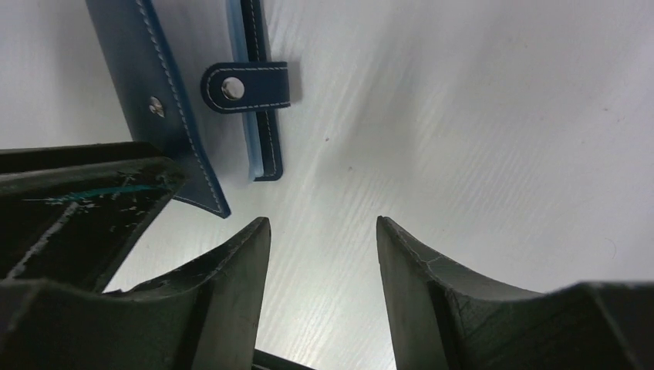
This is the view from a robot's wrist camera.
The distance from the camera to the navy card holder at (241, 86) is 5.7 in.
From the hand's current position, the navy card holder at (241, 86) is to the left.
